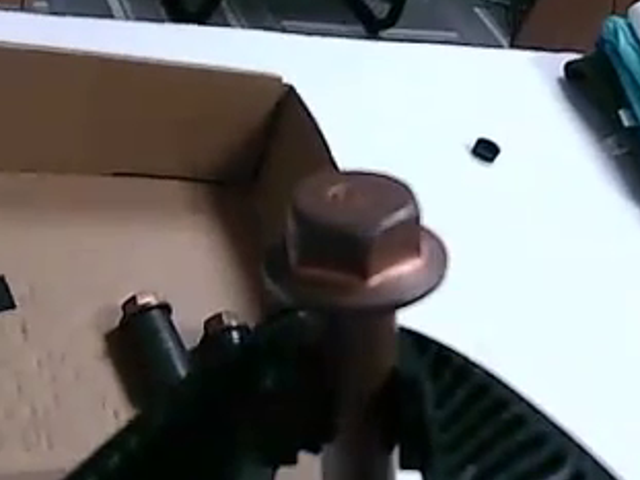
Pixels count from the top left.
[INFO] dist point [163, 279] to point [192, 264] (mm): 17
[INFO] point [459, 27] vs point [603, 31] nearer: point [603, 31]
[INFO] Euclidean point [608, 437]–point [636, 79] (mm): 291
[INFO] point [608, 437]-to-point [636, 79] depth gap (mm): 191
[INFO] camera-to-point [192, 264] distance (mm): 431
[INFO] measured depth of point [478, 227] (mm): 520
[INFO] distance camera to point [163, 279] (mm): 419
